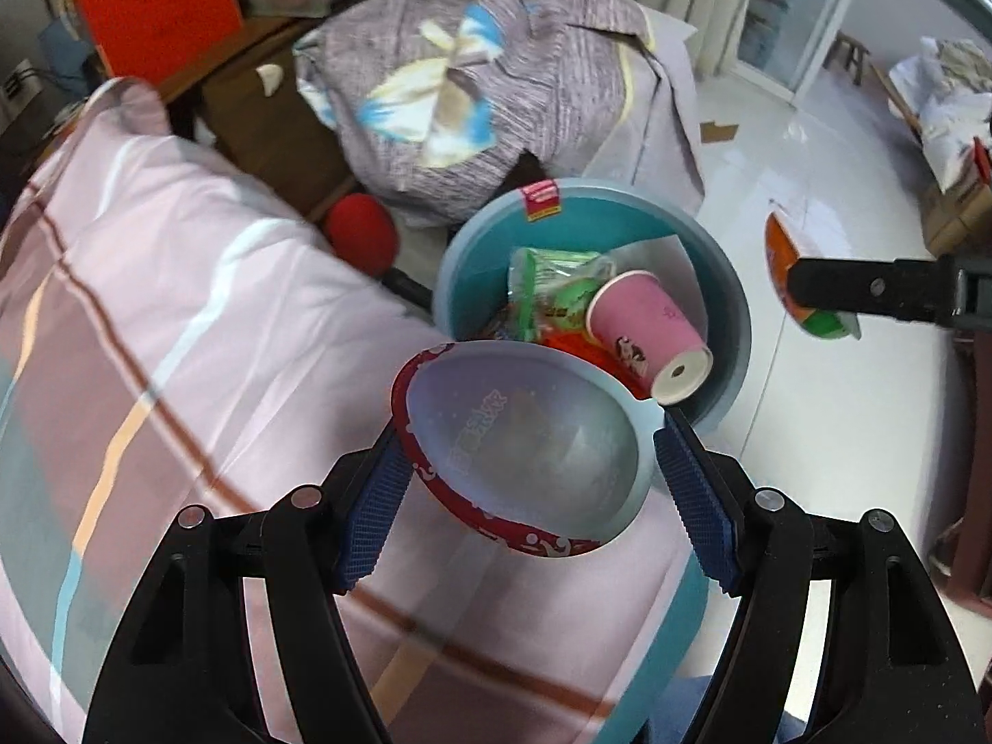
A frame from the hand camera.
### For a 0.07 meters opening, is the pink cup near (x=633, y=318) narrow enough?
Yes

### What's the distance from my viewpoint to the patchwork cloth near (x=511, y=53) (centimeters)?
The patchwork cloth near (x=511, y=53) sits about 33.0 centimeters away.

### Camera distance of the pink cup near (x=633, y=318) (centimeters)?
Around 29.7 centimeters.

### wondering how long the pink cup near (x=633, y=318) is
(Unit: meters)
It measures roughly 0.103 meters.

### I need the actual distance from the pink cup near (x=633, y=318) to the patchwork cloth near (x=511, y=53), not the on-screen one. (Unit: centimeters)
They're about 25.8 centimeters apart.

